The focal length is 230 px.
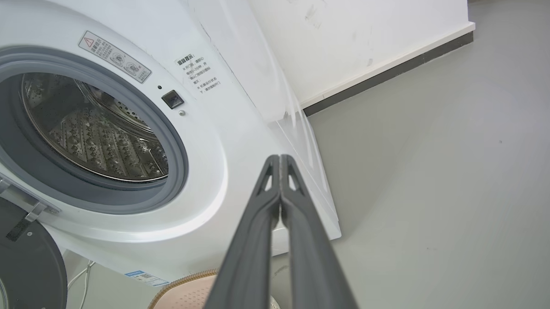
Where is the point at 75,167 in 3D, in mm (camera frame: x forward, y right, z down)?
(502, -450, 30)

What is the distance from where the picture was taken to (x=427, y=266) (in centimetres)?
44.1

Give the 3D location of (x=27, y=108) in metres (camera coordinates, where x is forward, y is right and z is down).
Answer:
(0.416, -0.478, -0.089)

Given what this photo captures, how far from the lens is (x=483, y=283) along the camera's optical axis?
1.244 feet

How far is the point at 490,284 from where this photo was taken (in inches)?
14.67

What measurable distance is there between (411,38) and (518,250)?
740 mm

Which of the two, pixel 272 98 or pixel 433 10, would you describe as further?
pixel 433 10

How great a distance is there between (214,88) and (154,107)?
0.107 meters

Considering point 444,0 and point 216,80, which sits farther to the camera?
point 444,0

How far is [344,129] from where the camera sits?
0.843 meters

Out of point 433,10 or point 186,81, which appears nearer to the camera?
point 186,81

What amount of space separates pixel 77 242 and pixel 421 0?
1222 millimetres

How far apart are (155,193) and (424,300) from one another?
563 mm

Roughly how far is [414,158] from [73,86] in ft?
3.223

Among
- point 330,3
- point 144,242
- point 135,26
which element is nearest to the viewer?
point 135,26

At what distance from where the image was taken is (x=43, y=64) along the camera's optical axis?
277 millimetres

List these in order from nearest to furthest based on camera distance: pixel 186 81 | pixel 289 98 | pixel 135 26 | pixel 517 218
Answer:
pixel 135 26
pixel 186 81
pixel 517 218
pixel 289 98

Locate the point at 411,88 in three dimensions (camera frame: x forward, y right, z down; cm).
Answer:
(80.8, 49.8, -24.1)

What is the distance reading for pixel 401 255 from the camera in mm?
478

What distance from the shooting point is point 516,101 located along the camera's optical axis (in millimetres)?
571

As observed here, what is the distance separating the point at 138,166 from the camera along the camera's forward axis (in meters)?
0.720

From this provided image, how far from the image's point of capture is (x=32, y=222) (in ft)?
1.453

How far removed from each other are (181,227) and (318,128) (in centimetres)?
62.7
